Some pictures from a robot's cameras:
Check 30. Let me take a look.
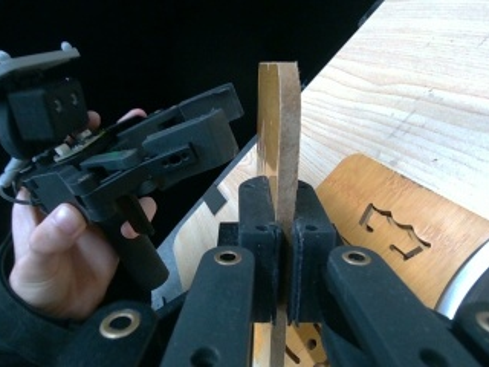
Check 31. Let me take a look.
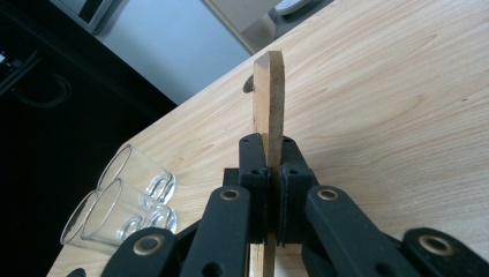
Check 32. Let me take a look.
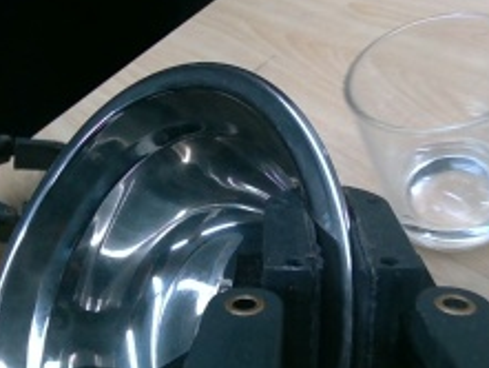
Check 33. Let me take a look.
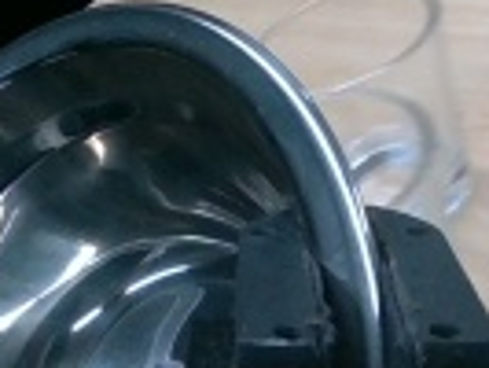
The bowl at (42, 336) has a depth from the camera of 174 millimeters.
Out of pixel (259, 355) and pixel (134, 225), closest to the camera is pixel (259, 355).
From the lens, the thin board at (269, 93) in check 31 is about 81 millimeters away.
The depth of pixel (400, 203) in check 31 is 155 millimeters.
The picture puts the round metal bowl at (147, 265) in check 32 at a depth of 178 millimeters.
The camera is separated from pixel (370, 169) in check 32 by 275 millimeters.
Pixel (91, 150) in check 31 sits 1481 millimeters from the camera.
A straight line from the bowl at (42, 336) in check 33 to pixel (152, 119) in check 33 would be 54 millimeters long.
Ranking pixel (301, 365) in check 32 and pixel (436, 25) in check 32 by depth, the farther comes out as pixel (436, 25) in check 32.
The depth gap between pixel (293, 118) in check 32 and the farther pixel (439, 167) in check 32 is 141 millimeters.
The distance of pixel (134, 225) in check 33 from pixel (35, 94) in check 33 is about 34 millimeters.
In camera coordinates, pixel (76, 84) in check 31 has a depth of 1522 millimeters.
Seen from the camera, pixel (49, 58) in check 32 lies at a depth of 1165 millimeters.
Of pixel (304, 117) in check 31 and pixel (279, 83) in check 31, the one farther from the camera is pixel (304, 117) in check 31.
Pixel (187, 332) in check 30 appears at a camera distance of 52 millimeters.
